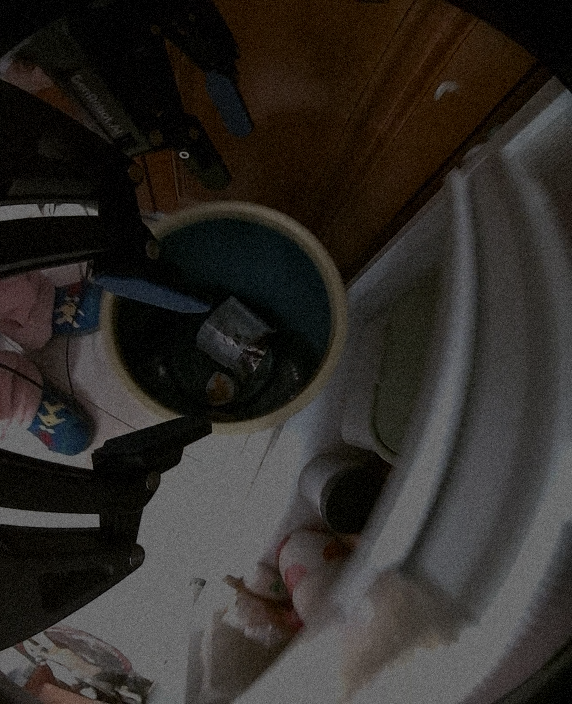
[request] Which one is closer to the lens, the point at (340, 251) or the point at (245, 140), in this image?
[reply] point at (245, 140)
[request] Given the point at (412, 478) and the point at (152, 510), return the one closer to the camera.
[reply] point at (412, 478)
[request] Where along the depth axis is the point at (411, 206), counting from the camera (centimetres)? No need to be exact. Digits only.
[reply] 23
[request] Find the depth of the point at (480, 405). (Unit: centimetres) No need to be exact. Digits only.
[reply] 7
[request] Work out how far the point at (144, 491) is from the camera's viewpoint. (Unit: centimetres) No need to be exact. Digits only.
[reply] 7
